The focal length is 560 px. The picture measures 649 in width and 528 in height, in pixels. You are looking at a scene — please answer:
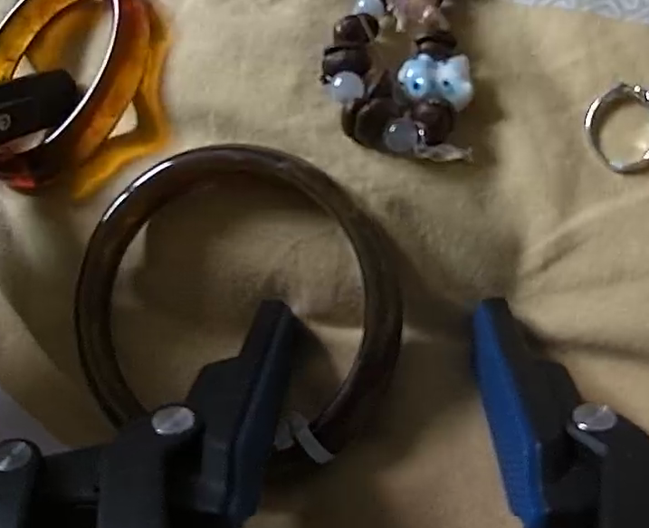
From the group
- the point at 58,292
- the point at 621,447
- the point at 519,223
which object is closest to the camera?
the point at 621,447

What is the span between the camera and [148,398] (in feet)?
0.401

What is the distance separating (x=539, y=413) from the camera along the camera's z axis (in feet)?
0.262

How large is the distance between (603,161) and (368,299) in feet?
0.189

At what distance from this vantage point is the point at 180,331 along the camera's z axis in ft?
0.404

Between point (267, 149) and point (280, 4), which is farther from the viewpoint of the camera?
point (280, 4)

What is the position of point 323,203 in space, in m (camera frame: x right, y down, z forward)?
(0.000, -0.012, 0.112)

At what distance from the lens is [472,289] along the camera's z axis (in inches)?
4.29

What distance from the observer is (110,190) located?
13.5 cm

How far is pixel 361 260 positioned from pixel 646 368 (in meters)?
0.060

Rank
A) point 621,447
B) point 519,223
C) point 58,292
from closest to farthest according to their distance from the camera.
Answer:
point 621,447 < point 519,223 < point 58,292

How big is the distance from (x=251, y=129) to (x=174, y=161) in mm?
19

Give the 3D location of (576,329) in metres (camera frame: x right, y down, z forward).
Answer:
(0.047, 0.014, 0.097)

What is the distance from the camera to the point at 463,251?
10.7cm

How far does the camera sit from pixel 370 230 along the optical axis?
111mm

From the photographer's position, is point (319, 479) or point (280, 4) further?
point (280, 4)

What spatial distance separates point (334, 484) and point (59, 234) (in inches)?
3.58

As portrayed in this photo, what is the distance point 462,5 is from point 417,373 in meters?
0.091

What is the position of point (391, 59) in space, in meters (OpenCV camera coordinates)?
(0.015, -0.047, 0.123)

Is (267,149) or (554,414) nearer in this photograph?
(554,414)

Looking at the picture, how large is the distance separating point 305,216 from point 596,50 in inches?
3.13

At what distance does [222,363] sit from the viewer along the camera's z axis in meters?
0.096

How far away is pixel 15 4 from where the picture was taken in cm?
15.9
